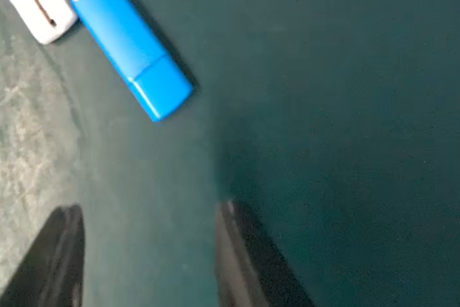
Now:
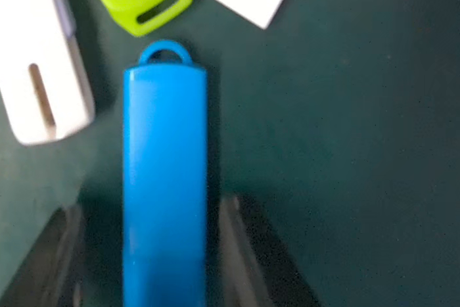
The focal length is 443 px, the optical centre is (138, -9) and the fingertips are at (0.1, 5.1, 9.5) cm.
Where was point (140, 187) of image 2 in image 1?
[109, 41]
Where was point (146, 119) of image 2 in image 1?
[92, 6]
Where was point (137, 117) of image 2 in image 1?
[86, 6]
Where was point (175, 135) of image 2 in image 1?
[113, 8]
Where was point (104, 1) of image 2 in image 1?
out of view
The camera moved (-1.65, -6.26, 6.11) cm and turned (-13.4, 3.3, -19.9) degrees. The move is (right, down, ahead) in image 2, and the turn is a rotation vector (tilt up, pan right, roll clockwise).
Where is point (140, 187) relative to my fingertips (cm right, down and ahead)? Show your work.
In image 1: (109, 41)
Lens distortion: small
With the camera's turn undone = (109, 41) rotated by (13.4, -3.3, 19.9) degrees = (86, -79)
Parallax in y = -79 − 187 = -266 px
Pixels from centre = -79 − (-9) = -70 px
Depth = (focal length × move down − pixels from centre × move ahead) ÷ parallax = (443 × (-6.26) − (-70) × 6.11) ÷ (-266) = (-2773.18 − (-427.7)) ÷ (-266) = -2345.48 ÷ (-266) = 8.8 cm
Right of the camera ≈ 0.1 cm
Down from the camera ≈ 3.7 cm
From the fingertips = (right, down, depth) − fingertips = (0.1, 3.7, 8.8) − (0.1, 5.1, 9.5) = (0.0, -1.4, -0.7) cm
Between the fingers? maybe
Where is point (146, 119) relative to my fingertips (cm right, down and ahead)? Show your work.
In image 1: (92, 6)
Lens distortion: small
With the camera's turn undone = (92, 6) rotated by (13.4, -3.3, 19.9) degrees = (81, -119)
Parallax in y = -119 − 119 = -238 px
Pixels from centre = -119 − (-9) = -110 px
Depth = (focal length × move down − pixels from centre × move ahead) ÷ parallax = (443 × (-6.26) − (-110) × 6.11) ÷ (-238) = (-2773.18 − (-672.1)) ÷ (-238) = -2101.08 ÷ (-238) = 8.8 cm
Right of the camera ≈ 0.2 cm
Down from the camera ≈ 2.4 cm
From the fingertips = (right, down, depth) − fingertips = (0.2, 2.4, 8.8) − (0.1, 5.1, 9.5) = (0.1, -2.7, -0.7) cm
Between the fingers? no
